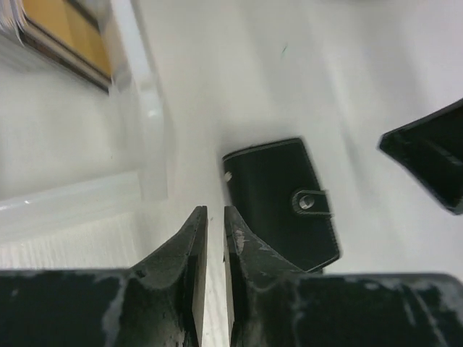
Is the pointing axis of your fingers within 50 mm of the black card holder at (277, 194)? no
